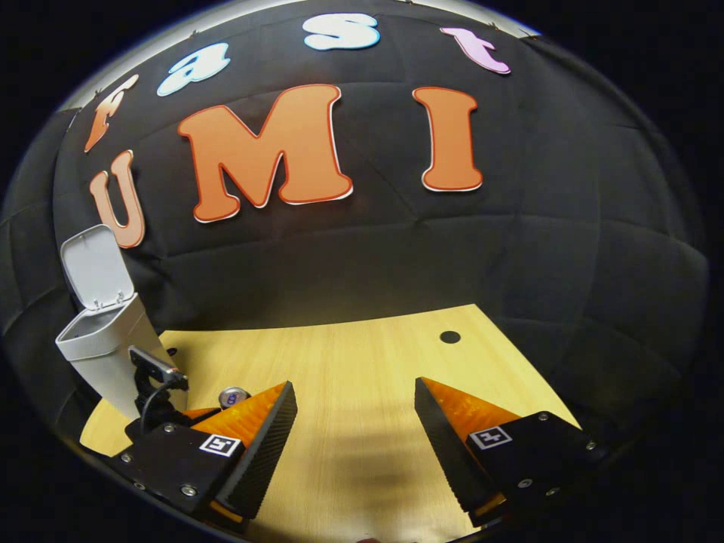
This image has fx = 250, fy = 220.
Check whether the distance from the camera to pixel (210, 335) exceeds 92 centimeters.
Nope.
What's the z-distance of pixel (441, 253) from the camera in cm?
Around 59.4 centimeters.
Is pixel (393, 444) more remote from the camera than pixel (145, 203)?
Nope.
Find the depth of pixel (234, 142). Measure in cm.
Around 40.1 centimeters.
